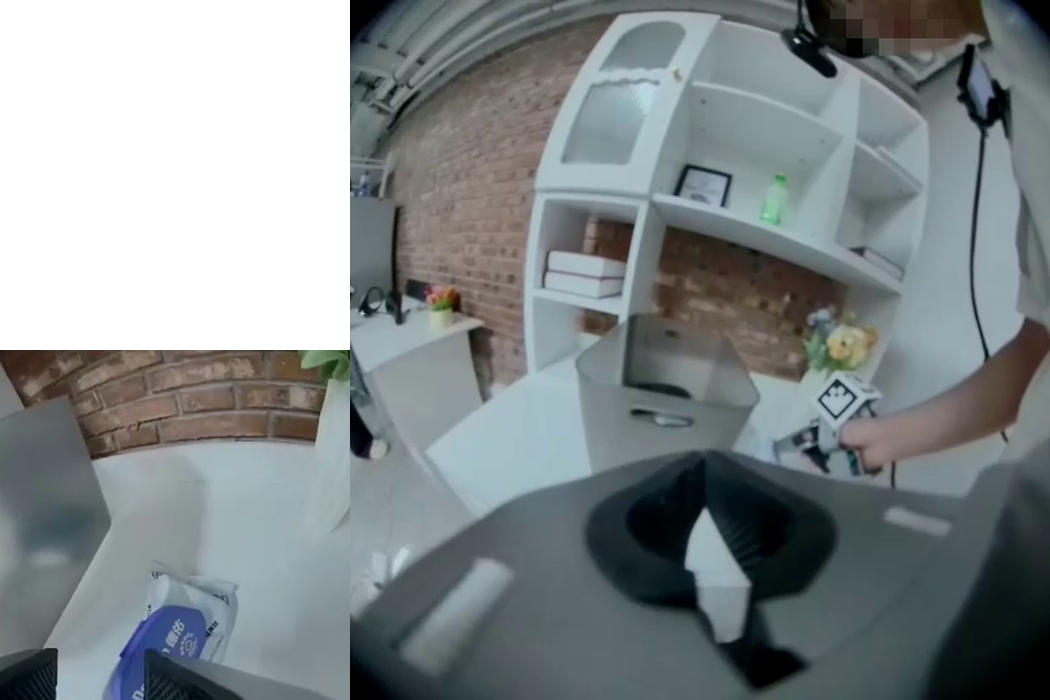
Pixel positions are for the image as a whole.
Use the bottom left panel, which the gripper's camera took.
- Please report the distance between the lens and the spot at pixel (173, 517). Answer in cm. A rough figure will do. Tell me briefly.
- Roughly 34 centimeters.
- what is distance of the spot at pixel (229, 605) to the camera
Answer in cm. A rough figure will do. Tell me briefly.
- Roughly 21 centimeters from the viewpoint.
- Find the real distance, not the image one, between the spot at pixel (47, 569) and the blue-and-white wipes pack at (183, 620). Answer in cm. A rough figure will do. Tell me briefly.
- roughly 16 centimeters
- Tell me the distance between the spot at pixel (26, 522) and the spot at pixel (173, 517). Answer in cm. A rough figure will do. Tell me briefly.
- Estimated: 24 centimeters.
- What's the camera's distance to the blue-and-white wipes pack at (183, 620) (cm)? A rough figure will do. Tell me briefly.
- It's 15 centimeters away.
- Find which of the spot at pixel (255, 532) and the spot at pixel (120, 445) lies farther from the camera. Tell me briefly.
- The spot at pixel (120, 445), it's more distant.
- Depth to the spot at pixel (26, 522), please. Answer in cm. A rough figure will do. Tell me briefly.
- It's roughly 15 centimeters from the lens.
